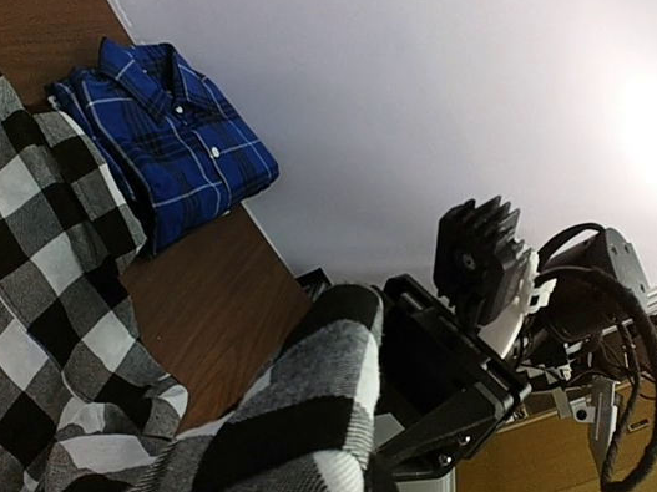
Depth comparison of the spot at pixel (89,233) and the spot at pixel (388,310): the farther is the spot at pixel (89,233).
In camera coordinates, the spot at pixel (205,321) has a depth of 17.0 inches.
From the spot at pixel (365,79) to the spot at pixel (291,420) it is 20.7 inches.
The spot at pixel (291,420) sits 3.3 inches from the camera.
